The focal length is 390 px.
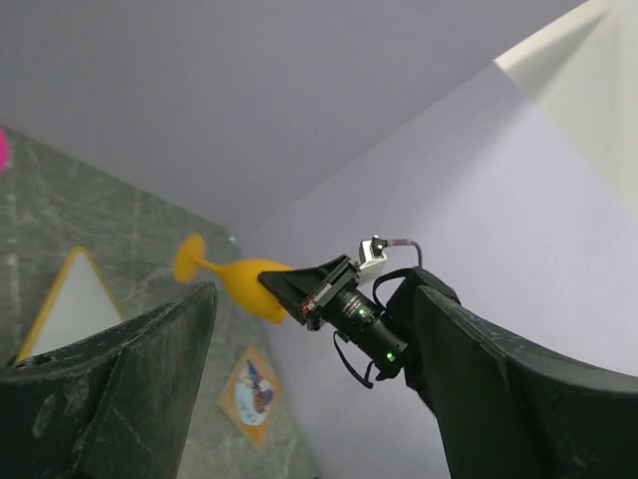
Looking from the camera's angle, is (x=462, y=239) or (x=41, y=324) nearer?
(x=41, y=324)

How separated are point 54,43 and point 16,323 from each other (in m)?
0.425

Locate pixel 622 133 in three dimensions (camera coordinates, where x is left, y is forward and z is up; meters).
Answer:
(-0.698, 0.884, 0.250)

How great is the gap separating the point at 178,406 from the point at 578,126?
1098mm

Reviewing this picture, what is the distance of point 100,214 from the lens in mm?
753

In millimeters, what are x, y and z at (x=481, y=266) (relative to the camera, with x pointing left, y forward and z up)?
(-374, 887, -56)

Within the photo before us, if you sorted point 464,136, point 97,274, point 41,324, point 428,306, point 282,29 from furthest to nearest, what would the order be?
point 464,136 > point 282,29 > point 97,274 > point 41,324 > point 428,306

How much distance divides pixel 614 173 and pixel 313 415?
0.895m

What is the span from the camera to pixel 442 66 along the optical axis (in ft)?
3.064

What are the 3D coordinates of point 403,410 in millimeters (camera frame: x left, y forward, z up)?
(-189, 860, -373)

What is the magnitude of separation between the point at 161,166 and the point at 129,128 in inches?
4.96

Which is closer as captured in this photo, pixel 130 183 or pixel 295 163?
pixel 130 183

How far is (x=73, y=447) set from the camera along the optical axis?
0.220 feet

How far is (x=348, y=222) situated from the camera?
1.063m

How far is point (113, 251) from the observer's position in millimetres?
725

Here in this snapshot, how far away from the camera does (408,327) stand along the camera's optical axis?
45.8 cm

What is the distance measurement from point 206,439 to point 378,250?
443 mm

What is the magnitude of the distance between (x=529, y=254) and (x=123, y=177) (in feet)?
3.015

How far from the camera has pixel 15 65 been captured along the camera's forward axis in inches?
23.75

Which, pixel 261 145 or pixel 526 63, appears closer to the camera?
pixel 261 145

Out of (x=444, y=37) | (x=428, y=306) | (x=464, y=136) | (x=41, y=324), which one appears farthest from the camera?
(x=464, y=136)

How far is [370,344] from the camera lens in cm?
46.4

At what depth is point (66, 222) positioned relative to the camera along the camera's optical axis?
0.670 meters
